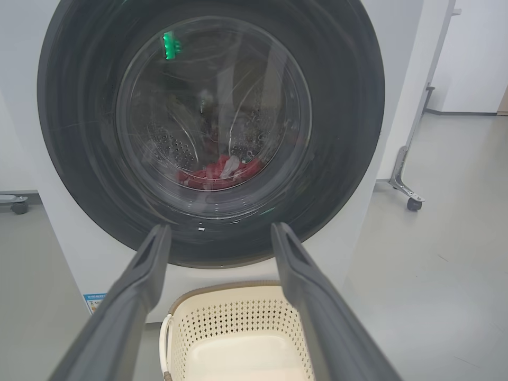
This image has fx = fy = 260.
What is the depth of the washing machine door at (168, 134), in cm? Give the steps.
True span ≈ 44.2 cm
Edges: (43, 134), (379, 134)
Apparent span = 379 - 43 = 336 px
Distance = focal length * true span / apparent span = 260 * 44.2 / 336 = 34.2 cm
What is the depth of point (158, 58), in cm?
35.1
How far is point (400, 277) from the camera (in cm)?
69.9
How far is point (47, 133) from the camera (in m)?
0.329
